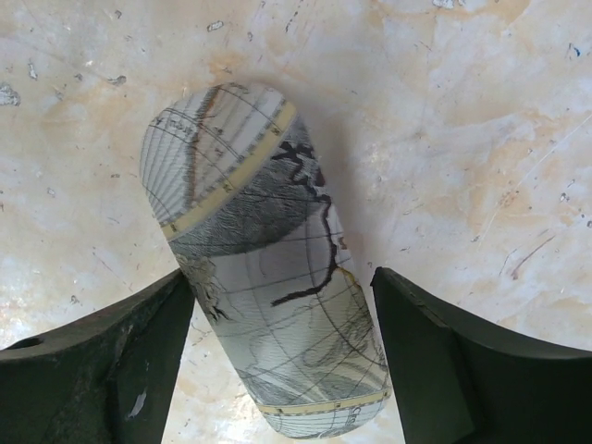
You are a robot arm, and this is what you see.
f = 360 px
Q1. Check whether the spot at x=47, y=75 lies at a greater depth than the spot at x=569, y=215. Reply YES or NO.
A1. NO

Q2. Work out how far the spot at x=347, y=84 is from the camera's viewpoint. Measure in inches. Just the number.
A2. 5.6

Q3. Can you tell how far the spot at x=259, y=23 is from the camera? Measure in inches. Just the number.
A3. 5.3

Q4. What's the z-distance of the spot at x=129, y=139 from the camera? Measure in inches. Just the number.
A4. 5.7

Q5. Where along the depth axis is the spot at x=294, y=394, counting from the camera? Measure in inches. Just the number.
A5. 5.4

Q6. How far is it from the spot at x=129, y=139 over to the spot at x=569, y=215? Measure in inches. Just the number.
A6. 7.8

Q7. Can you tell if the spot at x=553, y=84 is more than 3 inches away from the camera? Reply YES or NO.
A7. YES

